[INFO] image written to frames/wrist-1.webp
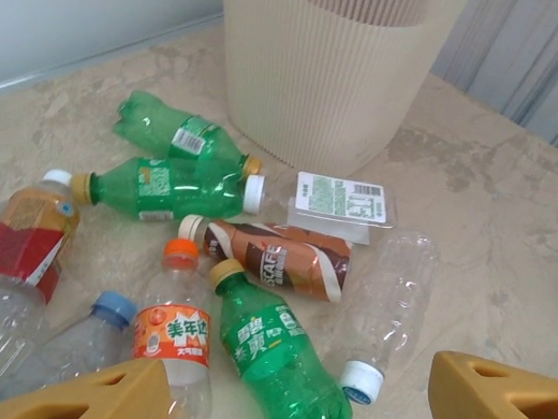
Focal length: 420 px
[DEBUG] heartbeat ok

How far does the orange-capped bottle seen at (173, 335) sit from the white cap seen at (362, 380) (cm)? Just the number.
14.4
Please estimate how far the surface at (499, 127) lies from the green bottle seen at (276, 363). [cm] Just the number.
52.6
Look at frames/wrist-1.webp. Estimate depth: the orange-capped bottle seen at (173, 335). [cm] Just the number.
29.8
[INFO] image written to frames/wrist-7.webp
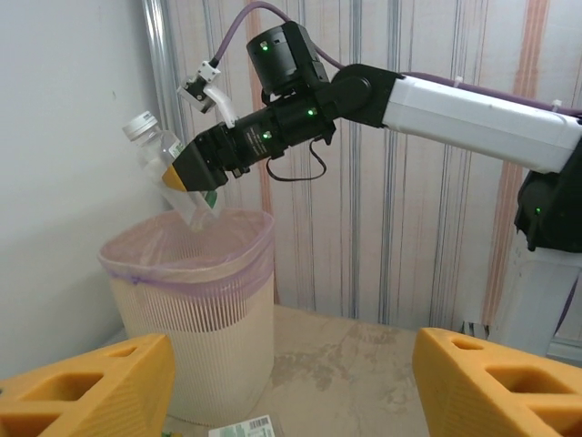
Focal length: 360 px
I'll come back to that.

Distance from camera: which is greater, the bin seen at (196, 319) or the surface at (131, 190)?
surface at (131, 190)
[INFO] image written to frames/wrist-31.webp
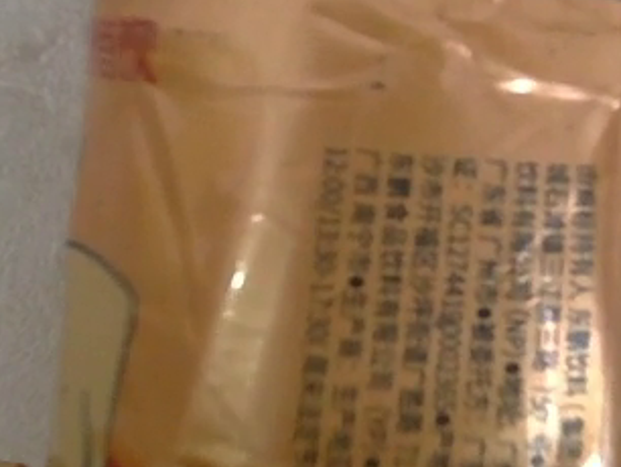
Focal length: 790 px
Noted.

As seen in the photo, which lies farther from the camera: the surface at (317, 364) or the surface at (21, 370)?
surface at (21, 370)
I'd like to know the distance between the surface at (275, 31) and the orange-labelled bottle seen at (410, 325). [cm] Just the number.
2.0
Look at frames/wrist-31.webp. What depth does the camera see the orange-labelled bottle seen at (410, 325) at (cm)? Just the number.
4.9
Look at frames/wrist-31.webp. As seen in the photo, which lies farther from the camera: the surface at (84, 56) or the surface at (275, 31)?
surface at (84, 56)
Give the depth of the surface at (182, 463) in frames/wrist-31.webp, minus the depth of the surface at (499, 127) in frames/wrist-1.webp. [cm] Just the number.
-57.3
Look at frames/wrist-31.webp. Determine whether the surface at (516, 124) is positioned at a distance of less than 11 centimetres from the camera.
yes
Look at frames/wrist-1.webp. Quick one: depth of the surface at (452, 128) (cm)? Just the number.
60.6
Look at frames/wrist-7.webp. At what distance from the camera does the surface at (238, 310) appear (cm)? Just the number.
51.1
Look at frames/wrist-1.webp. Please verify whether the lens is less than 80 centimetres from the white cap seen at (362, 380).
yes
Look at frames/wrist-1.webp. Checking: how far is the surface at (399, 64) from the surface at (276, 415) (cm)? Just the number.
31.6
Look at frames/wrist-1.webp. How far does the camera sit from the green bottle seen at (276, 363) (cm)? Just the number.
30.0
